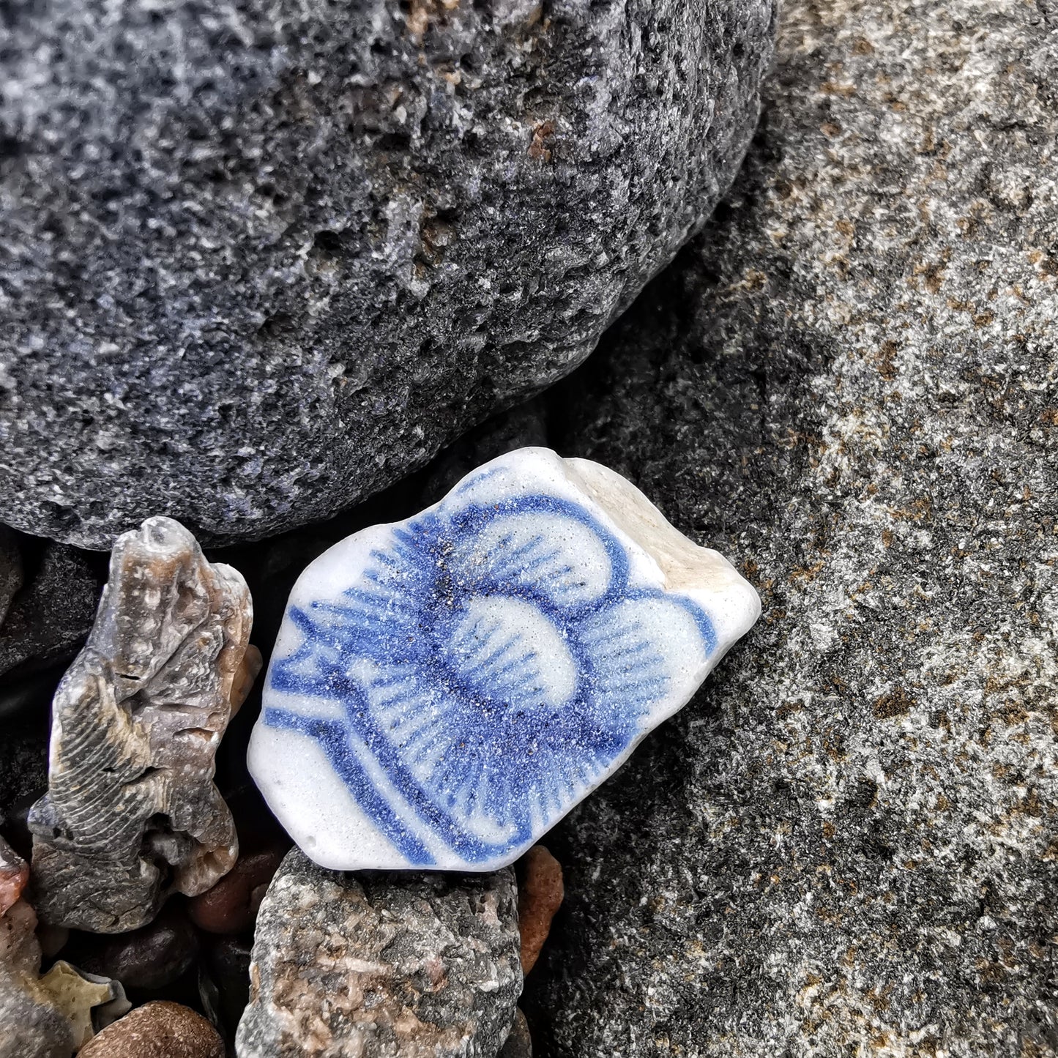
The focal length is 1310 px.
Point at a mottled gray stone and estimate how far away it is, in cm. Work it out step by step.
Location: (144, 739)
Endpoints: (99, 930), (188, 534)
Size in pixels = √((188 − 99)² + (930 − 534)²) = 406 px
True size ≈ 2.6 cm
Distance = focal length × true size ÷ size in pixels = 1310 × 2.6 ÷ 406 = 8.4 cm
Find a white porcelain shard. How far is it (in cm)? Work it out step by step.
Location: (482, 665)
Endpoints: (271, 804), (686, 537)
Size in pixels = √((686 − 271)² + (804 − 537)²) = 493 px
True size ≈ 3.3 cm
Distance = focal length × true size ÷ size in pixels = 1310 × 3.3 ÷ 493 = 8.8 cm
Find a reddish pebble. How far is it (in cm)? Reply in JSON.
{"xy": [537, 900], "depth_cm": 9.4}
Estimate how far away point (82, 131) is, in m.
0.07
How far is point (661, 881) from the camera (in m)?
0.09
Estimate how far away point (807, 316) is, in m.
0.09
